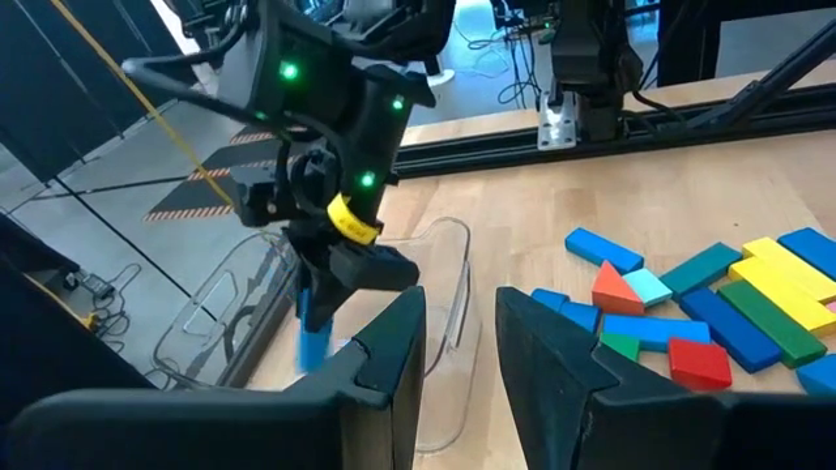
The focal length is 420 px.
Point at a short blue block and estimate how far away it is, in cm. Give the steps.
Pixel: (655, 330)
Edge pixels: (655, 350), (657, 318)
Size in the image = sqrt((657 - 655)^2 + (350 - 318)^2) = 32 px
Real size ≈ 2.5 cm
Depth = focal length * real size / size in the image = 420 * 2.5 / 32 = 32.8 cm
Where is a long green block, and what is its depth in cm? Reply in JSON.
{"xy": [802, 347], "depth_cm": 28.8}
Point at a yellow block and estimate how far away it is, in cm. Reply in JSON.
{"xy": [814, 282], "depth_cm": 32.2}
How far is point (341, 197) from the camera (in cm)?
28.6
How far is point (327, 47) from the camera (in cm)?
25.6
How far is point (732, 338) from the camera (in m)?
0.31
